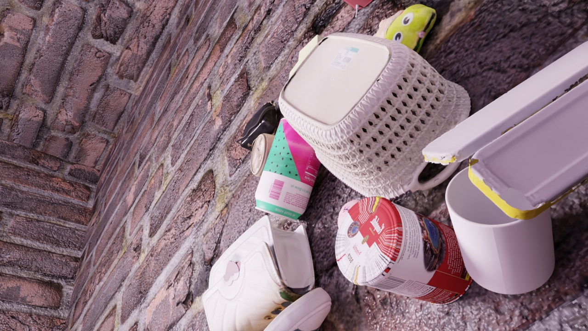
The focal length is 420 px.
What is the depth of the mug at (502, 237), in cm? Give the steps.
Opposite edges: (459, 172), (541, 285)
Real size ~ 12.2 cm
Size in pixels = sqrt((541 - 459)**2 + (285 - 172)**2) = 140 px
Distance = focal length * real size / size in pixels = 420 * 12.2 / 140 = 36.6 cm
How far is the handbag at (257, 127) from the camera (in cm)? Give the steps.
Opposite edges: (277, 108), (241, 146)
Real size ~ 11.6 cm
Size in pixels = sqrt((277 - 241)**2 + (146 - 108)**2) = 52 px
Distance = focal length * real size / size in pixels = 420 * 11.6 / 52 = 93.7 cm
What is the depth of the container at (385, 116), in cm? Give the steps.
Opposite edges: (279, 108), (470, 108)
Real size ~ 25.1 cm
Size in pixels = 470 - 279 = 191 px
Distance = focal length * real size / size in pixels = 420 * 25.1 / 191 = 55.2 cm
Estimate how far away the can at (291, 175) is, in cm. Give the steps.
Opposite edges: (286, 120), (257, 209)
Real size ~ 15.7 cm
Size in pixels = sqrt((286 - 257)**2 + (209 - 120)**2) = 94 px
Distance = focal length * real size / size in pixels = 420 * 15.7 / 94 = 70.1 cm
